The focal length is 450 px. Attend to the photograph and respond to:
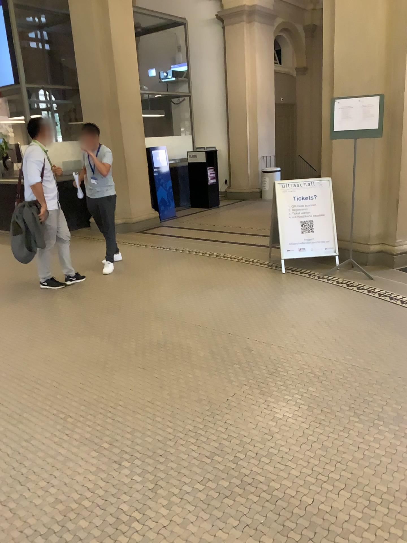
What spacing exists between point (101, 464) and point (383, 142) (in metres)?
4.04

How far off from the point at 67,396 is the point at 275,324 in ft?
5.71

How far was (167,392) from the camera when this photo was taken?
2.82 meters

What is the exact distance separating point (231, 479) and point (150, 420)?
25.7 inches

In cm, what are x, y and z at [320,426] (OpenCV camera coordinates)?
(62, 83, 241)

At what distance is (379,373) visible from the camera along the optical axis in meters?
2.88

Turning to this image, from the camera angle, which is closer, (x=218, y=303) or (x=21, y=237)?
(x=218, y=303)

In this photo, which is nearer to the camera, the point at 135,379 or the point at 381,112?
the point at 135,379

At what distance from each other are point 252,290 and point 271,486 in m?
2.67

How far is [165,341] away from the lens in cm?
353

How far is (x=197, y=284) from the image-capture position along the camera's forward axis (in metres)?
4.83

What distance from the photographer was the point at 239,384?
288 centimetres

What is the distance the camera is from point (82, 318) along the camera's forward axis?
13.4ft

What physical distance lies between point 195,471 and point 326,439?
0.69m

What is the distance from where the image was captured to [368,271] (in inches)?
192

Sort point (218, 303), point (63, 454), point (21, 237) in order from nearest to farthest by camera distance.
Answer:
point (63, 454), point (218, 303), point (21, 237)

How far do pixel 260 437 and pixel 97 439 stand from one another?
0.87 metres

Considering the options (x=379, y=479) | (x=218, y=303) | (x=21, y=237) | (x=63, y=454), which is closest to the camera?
(x=379, y=479)

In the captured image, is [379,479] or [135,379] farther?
[135,379]

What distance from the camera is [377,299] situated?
13.6 feet

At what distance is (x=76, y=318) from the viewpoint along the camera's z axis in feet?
13.4

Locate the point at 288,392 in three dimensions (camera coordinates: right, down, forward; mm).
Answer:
(510, 744, 2744)

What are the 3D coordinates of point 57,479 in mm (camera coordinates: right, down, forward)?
(-699, 994, 2145)
